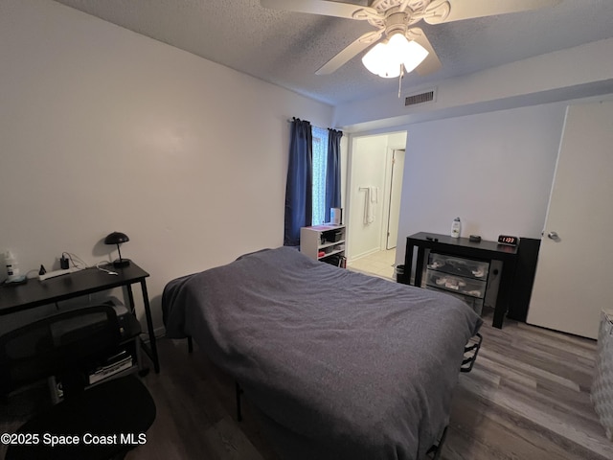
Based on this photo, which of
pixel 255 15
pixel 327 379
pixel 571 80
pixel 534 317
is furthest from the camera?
pixel 534 317

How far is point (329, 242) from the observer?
3428 mm

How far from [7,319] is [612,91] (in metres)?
4.93

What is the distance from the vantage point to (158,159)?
6.84 feet

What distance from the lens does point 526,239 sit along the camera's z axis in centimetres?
256

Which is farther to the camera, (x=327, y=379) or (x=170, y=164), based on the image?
(x=170, y=164)

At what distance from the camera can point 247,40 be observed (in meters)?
1.95

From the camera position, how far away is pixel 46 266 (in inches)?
67.3

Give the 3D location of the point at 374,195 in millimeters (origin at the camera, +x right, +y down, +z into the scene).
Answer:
(1311, -669, 4727)

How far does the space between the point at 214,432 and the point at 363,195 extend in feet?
12.7

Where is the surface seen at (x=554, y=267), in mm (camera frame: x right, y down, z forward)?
(2363, 361, 2357)

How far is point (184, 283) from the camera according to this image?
191 centimetres

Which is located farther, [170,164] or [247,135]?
[247,135]

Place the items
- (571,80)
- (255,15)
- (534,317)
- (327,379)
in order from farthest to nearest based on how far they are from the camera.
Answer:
(534,317) → (571,80) → (255,15) → (327,379)

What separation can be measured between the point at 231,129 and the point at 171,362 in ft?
7.07

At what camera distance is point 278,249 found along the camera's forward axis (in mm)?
2506

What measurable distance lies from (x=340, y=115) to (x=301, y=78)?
1046mm

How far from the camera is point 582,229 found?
221cm

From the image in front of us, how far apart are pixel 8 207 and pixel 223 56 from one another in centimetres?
191

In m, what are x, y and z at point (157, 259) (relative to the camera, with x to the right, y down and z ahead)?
(-1.31, 0.26, 2.17)

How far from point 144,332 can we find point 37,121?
1.73m

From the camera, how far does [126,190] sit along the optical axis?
1.96m

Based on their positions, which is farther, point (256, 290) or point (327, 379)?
point (256, 290)
